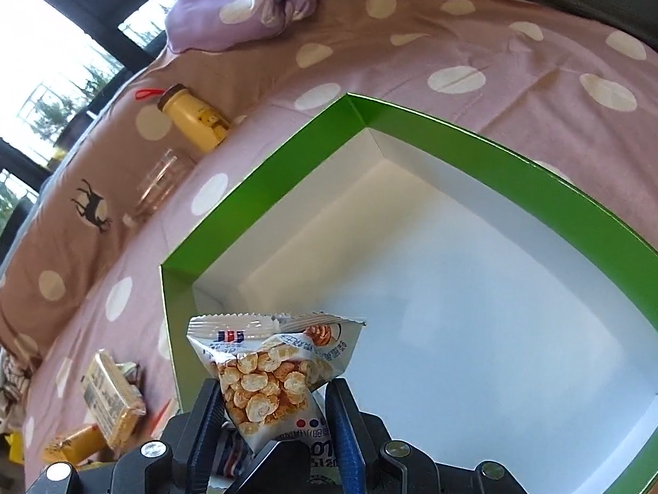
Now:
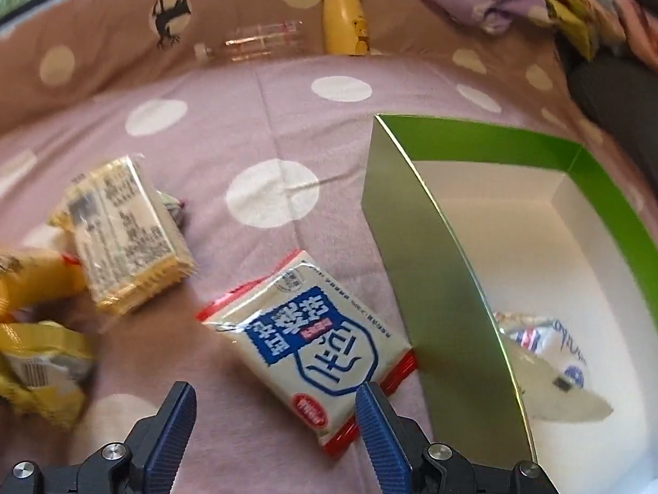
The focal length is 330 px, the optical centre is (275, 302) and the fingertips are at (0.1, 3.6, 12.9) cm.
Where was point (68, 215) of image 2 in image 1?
[86, 402]
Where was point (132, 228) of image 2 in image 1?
[108, 398]
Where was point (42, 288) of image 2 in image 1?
[85, 449]
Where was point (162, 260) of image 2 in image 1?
[122, 411]
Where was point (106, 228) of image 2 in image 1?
[99, 403]
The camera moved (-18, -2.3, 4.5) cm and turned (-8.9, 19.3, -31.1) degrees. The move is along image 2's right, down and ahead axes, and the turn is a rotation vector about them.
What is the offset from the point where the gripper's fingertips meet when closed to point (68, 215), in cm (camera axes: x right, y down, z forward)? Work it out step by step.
In image 1: (86, 402)
Lens distortion: too large to triangulate
Depth ≈ 17.5 cm
Right of the camera ≈ -13.2 cm
Down from the camera ≈ -5.6 cm
Offset = (right, down, depth) − fingertips = (-13.2, -5.6, 17.5) − (0.1, 3.6, 12.9) = (-13.3, -9.2, 4.6) cm
Is that point where the fingertips would close? no
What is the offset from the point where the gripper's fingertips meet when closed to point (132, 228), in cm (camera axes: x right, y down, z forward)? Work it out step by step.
In image 1: (108, 398)
Lens distortion: too large to triangulate
Depth ≈ 16.7 cm
Right of the camera ≈ -7.9 cm
Down from the camera ≈ -4.1 cm
Offset = (right, down, depth) − fingertips = (-7.9, -4.1, 16.7) − (0.1, 3.6, 12.9) = (-8.0, -7.7, 3.8) cm
Is that point where the fingertips would close? no
